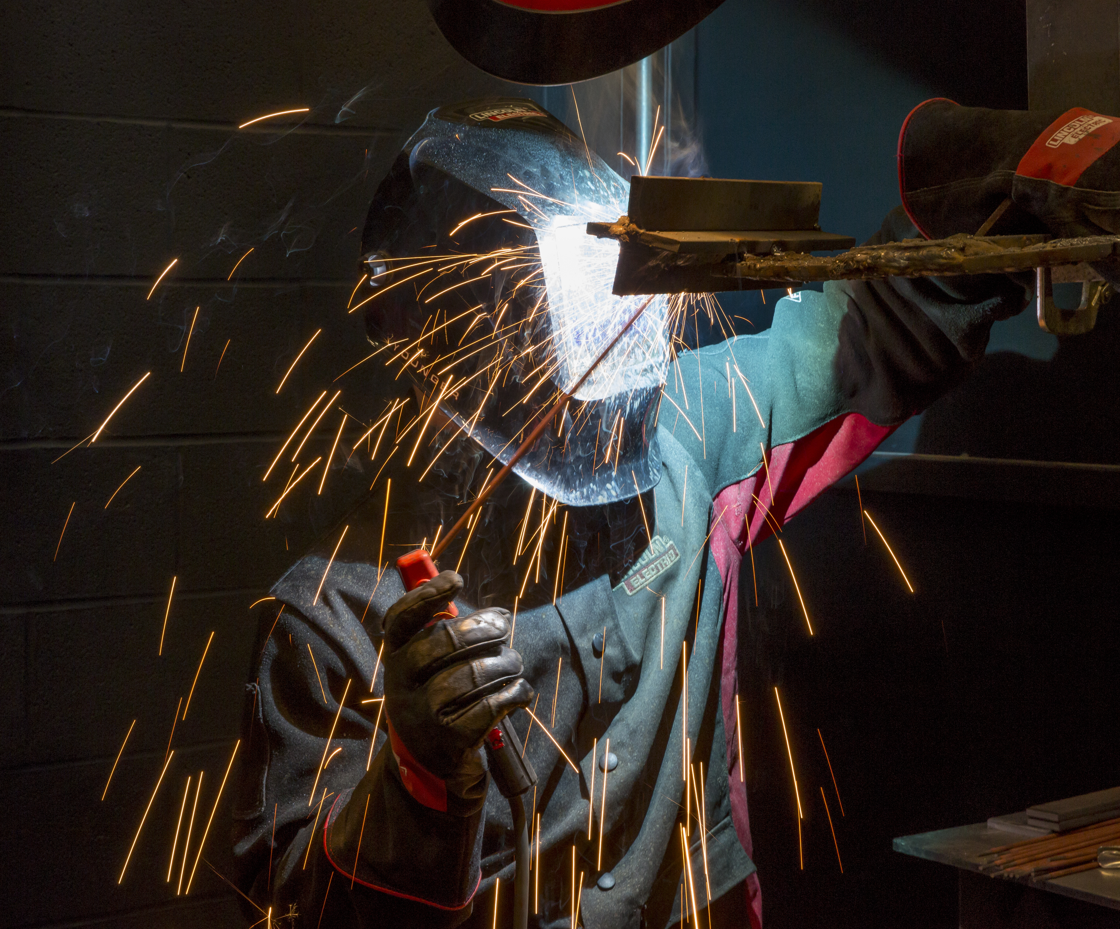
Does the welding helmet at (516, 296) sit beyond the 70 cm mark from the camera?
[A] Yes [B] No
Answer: [A] Yes
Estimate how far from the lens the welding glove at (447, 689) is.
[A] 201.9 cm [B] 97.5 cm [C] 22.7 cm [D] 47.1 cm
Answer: [B] 97.5 cm
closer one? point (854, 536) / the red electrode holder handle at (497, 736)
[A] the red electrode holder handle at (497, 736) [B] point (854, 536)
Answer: [A] the red electrode holder handle at (497, 736)
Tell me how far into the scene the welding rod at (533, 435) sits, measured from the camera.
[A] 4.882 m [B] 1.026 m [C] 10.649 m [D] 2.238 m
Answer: [B] 1.026 m
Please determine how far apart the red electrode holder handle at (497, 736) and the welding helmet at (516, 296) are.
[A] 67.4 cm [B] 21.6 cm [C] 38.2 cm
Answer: [C] 38.2 cm
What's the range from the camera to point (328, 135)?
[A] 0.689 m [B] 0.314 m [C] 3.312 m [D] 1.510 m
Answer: [D] 1.510 m
